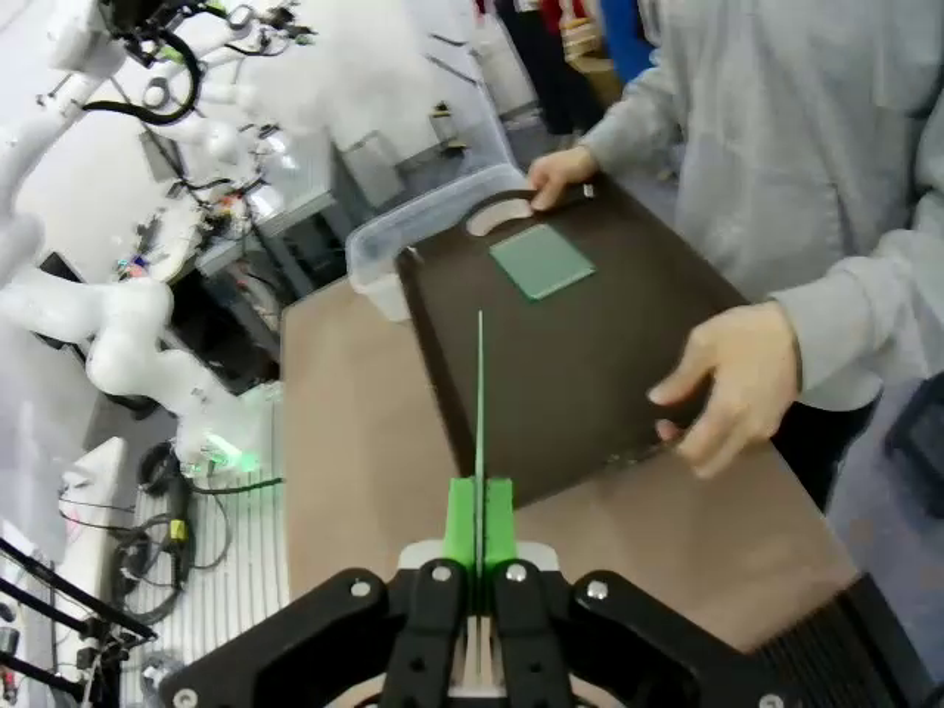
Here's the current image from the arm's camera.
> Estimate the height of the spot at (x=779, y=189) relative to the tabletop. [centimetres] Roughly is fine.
About 26 centimeters
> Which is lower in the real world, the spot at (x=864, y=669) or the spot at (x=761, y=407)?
The spot at (x=864, y=669)
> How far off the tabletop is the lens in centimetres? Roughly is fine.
About 51 centimeters
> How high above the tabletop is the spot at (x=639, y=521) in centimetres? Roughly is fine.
About 0 centimeters
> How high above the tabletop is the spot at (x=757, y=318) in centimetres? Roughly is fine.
About 24 centimeters
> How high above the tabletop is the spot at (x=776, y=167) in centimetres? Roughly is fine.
About 28 centimeters
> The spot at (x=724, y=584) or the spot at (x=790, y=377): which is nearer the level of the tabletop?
The spot at (x=724, y=584)
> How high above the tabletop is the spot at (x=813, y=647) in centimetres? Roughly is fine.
About 2 centimeters
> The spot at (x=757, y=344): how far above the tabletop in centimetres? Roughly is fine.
About 23 centimeters
